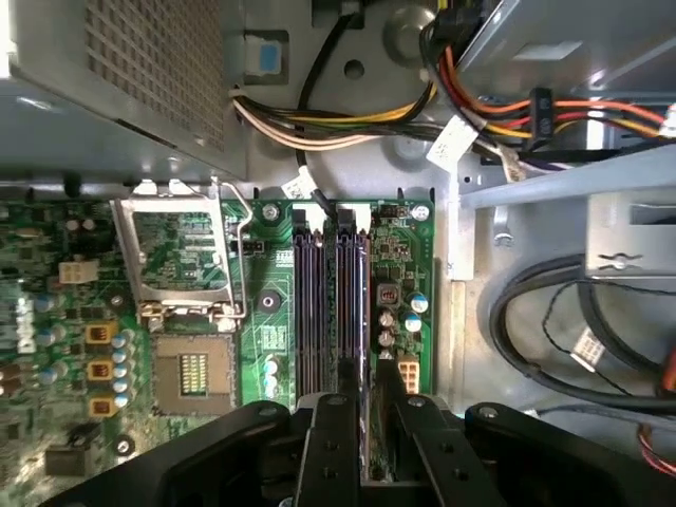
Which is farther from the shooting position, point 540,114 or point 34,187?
point 34,187

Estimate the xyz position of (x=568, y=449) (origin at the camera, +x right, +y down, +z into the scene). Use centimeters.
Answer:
(4.9, 4.0, 8.7)

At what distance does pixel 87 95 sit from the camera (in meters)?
0.075

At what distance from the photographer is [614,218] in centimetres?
16.0

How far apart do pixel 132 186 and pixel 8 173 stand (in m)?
0.049

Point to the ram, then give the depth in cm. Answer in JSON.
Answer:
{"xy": [367, 349], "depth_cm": 19.5}

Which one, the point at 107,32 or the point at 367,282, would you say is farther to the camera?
the point at 367,282

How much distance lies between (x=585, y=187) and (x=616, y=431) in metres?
0.182

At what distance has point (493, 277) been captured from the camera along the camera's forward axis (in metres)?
0.218

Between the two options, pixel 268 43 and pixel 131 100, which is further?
pixel 268 43

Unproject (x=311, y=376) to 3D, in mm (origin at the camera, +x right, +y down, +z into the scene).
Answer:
(-13, 57, 201)

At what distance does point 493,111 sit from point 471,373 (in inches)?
5.23

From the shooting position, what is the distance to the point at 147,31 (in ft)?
0.328

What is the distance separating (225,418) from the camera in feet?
0.343

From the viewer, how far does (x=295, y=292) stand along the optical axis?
0.199 meters

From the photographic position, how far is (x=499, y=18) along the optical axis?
0.401 ft

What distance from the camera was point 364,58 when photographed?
205 millimetres

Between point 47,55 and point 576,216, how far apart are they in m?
0.225
